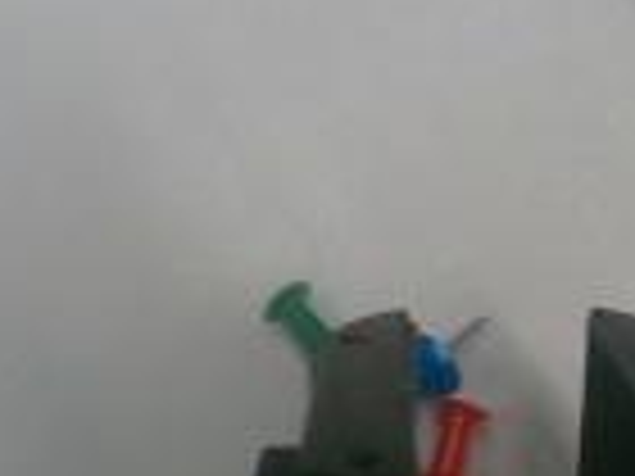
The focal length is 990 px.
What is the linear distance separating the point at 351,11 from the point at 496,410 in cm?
6.1

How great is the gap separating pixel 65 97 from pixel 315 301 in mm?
48

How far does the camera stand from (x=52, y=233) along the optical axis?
0.468 ft

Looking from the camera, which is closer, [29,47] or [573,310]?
[573,310]

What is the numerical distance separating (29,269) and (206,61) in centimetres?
3.9

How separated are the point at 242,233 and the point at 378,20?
36 millimetres

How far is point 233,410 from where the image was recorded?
13.0 centimetres

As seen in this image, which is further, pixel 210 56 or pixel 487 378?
pixel 210 56

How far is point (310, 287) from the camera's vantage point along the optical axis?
0.438ft

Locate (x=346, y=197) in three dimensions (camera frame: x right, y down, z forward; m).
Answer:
(0.004, -0.005, 0.136)

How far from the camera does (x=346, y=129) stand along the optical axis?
13.9 centimetres

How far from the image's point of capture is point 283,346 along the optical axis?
13.2 cm

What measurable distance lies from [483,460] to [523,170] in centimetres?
3.9

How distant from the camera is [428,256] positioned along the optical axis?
5.18 inches

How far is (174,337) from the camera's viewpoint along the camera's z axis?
135 mm

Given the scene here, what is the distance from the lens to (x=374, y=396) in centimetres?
8.5

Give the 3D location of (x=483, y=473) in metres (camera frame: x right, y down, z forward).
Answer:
(0.021, 0.030, 0.122)

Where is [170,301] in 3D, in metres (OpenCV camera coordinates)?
(-0.020, 0.009, 0.136)

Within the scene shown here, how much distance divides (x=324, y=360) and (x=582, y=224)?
5.2 cm

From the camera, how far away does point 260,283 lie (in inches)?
5.32
